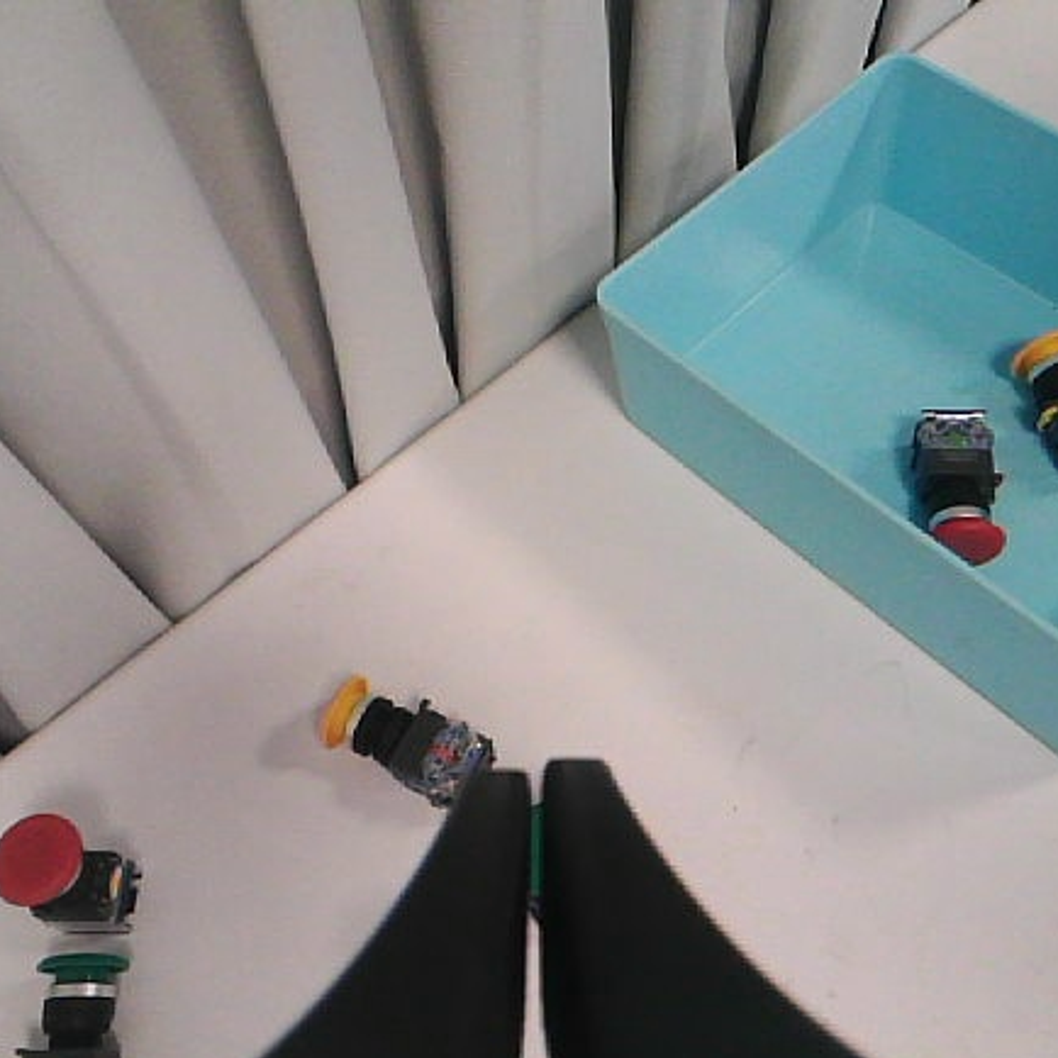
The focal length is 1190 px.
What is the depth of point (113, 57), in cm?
38.3
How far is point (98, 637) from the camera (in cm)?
58.8
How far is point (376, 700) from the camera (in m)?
0.568
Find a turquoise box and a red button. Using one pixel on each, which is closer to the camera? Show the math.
Turquoise box: pixel (861, 281), depth ≈ 69.7 cm
Red button: pixel (37, 859), depth ≈ 49.4 cm
Depths: 49.4 < 69.7
Closer to the camera: red button
